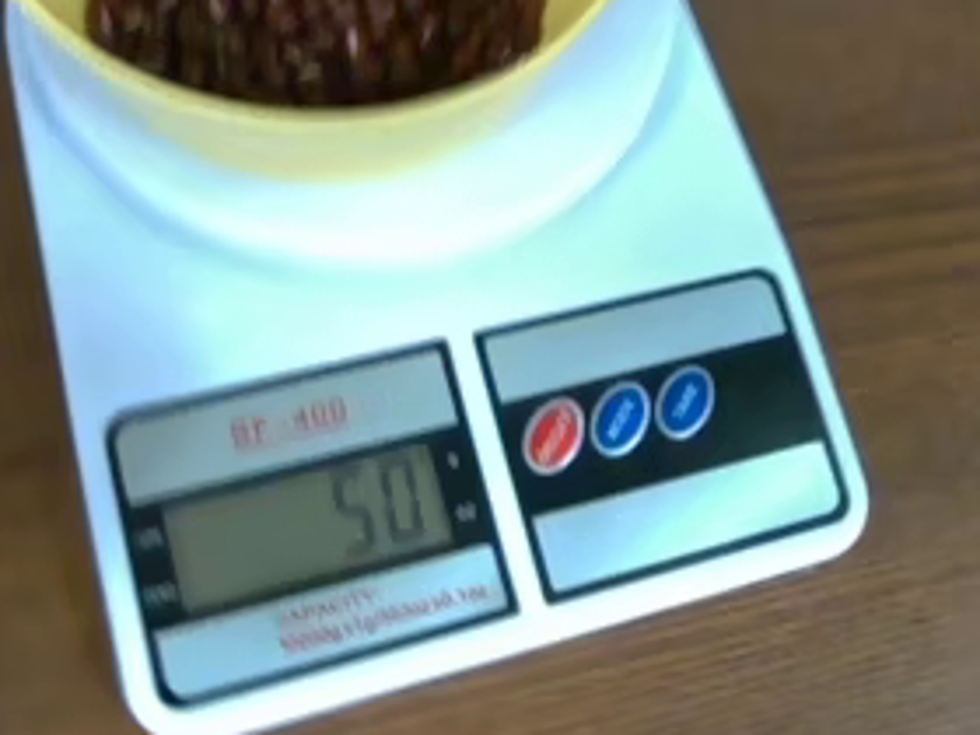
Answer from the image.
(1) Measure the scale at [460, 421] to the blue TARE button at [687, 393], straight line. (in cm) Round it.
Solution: 5
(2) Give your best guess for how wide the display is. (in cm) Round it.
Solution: 2
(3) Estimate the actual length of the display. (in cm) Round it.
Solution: 5
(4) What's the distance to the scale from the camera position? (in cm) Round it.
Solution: 23
